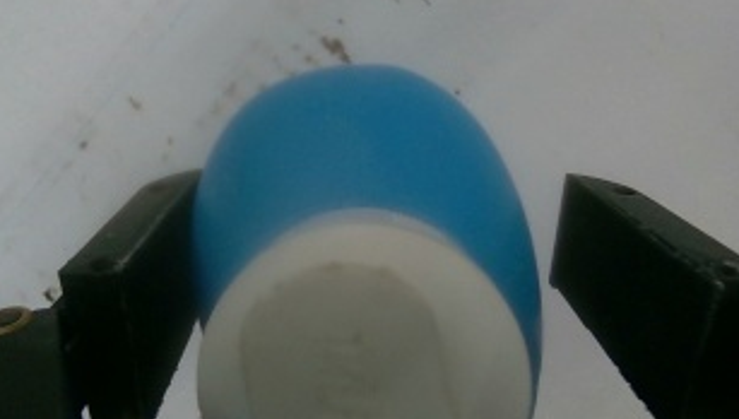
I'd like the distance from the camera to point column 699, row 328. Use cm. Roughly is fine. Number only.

7

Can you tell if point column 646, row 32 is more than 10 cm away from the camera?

yes

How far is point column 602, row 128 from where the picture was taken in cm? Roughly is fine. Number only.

23

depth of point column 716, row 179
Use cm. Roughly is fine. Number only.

24

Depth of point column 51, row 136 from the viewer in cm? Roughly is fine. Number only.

23

